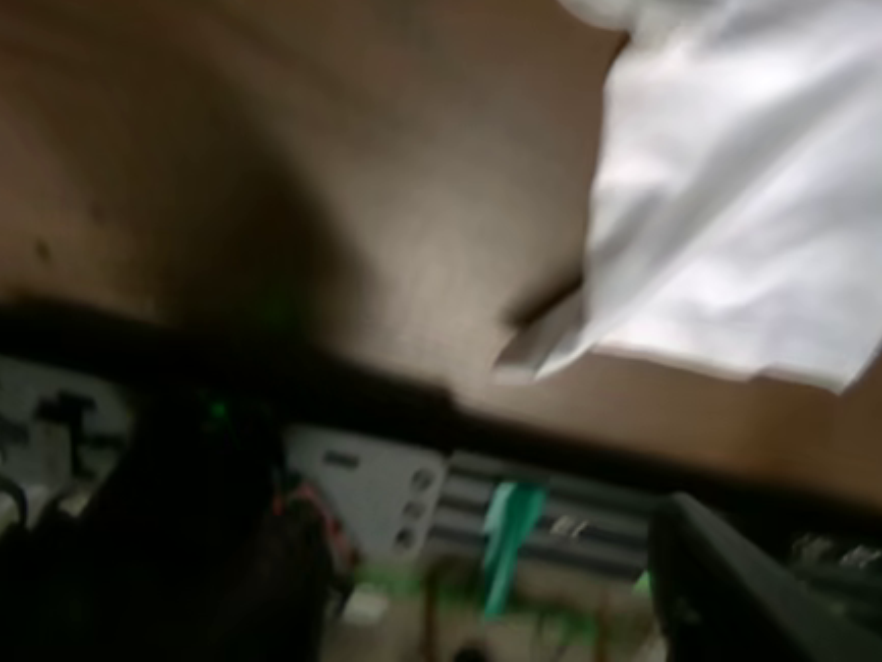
How far in front of the tool tip does the creased T-shirt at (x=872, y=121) sit along the gripper's axis, ignoring sideways offset?
1. 6.2in
2. 10.6in
1
Is the gripper more to the left than the creased T-shirt is?
1. No
2. Yes
2
Tool frame: the creased T-shirt's up/down offset from the tool axis?
1. 1.1in up
2. 1.1in down
1
